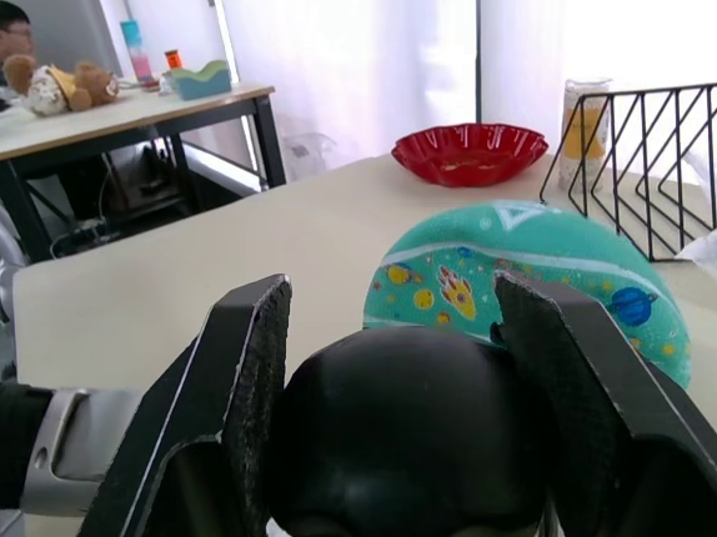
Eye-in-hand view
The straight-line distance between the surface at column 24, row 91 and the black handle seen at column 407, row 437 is 1800 mm.
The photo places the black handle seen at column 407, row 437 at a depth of 66 mm.
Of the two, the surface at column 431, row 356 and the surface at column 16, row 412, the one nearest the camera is the surface at column 431, row 356.
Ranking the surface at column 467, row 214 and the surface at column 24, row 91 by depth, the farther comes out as the surface at column 24, row 91.
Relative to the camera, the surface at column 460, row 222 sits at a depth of 304 mm.
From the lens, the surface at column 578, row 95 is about 610 mm away.
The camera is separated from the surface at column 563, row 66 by 812 mm.
